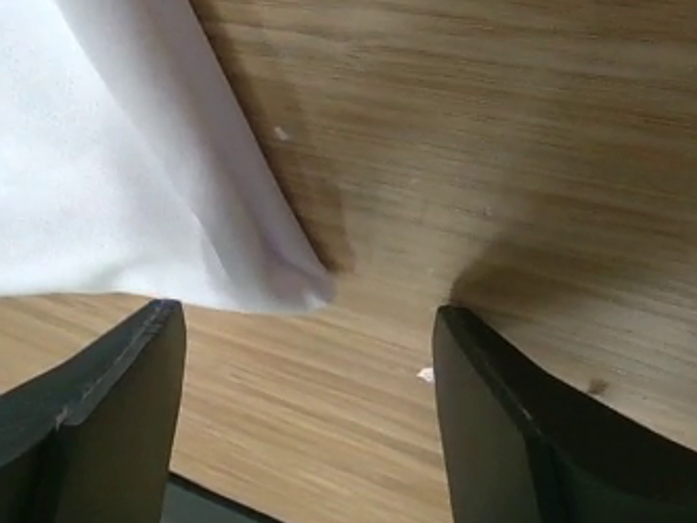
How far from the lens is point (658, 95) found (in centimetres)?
10.5

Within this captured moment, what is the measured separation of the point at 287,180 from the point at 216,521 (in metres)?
0.162

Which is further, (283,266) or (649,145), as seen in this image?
(283,266)

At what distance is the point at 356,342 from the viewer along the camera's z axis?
0.171m

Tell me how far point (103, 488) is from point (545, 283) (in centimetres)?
7.6

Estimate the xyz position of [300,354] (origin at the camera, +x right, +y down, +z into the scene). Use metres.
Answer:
(-0.011, 0.021, 0.185)

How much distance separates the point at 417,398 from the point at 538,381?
0.072 meters

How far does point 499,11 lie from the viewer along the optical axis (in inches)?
4.21

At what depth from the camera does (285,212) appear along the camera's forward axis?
152mm

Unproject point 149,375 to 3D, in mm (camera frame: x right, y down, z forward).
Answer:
(-29, 16, 118)

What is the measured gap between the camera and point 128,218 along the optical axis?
15.7 centimetres

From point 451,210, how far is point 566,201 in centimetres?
2.0

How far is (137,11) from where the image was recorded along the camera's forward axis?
0.409 feet

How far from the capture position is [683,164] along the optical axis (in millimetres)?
110

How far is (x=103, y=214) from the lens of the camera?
159 mm

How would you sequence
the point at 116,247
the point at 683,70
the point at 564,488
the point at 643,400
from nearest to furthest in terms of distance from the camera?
the point at 564,488, the point at 683,70, the point at 643,400, the point at 116,247

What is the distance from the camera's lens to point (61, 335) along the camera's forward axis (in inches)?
9.44

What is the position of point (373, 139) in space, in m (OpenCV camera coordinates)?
(0.004, -0.020, 0.132)

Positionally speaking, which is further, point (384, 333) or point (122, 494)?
point (384, 333)

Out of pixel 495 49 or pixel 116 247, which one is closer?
pixel 495 49

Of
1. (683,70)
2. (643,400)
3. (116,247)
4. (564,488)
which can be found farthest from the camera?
(116,247)

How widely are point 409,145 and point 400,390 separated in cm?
6.4

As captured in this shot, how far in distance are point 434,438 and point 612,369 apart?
0.169ft
